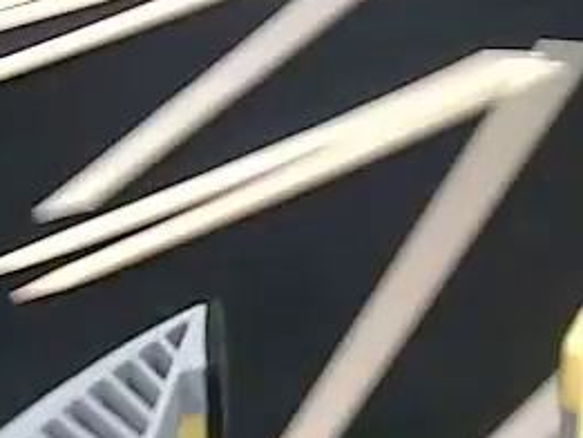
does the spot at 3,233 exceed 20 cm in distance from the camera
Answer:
yes
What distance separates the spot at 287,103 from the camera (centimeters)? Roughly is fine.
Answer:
33 cm or so.
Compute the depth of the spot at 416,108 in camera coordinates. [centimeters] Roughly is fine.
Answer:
Looks like 34 cm.
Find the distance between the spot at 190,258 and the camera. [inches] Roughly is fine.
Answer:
Estimated at 12 in.
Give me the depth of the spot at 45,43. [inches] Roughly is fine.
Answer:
It's roughly 12 in from the lens.
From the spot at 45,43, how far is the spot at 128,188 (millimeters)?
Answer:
Roughly 54 mm in a straight line.
